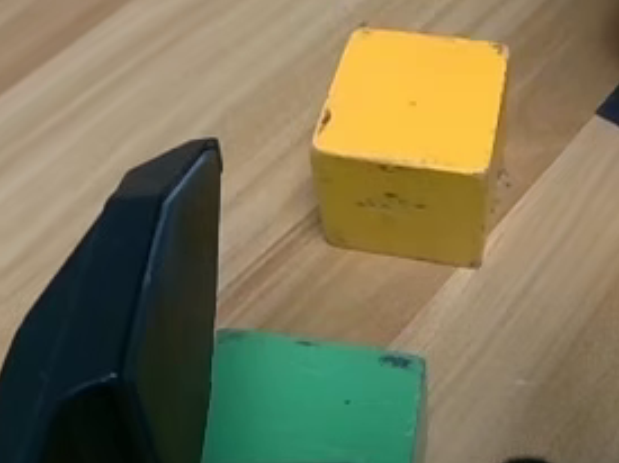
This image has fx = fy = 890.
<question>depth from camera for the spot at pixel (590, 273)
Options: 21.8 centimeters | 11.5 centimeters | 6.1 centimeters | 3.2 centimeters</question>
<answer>21.8 centimeters</answer>
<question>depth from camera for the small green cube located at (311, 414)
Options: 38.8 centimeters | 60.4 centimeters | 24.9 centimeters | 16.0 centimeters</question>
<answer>16.0 centimeters</answer>
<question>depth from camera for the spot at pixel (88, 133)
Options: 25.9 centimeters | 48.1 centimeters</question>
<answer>25.9 centimeters</answer>
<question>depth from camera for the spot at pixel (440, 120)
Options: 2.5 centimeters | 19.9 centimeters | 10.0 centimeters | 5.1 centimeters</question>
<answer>19.9 centimeters</answer>
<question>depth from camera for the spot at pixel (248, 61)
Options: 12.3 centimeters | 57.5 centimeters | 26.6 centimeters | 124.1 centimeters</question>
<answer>26.6 centimeters</answer>
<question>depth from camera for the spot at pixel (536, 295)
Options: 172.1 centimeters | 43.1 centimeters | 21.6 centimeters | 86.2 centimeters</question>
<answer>21.6 centimeters</answer>
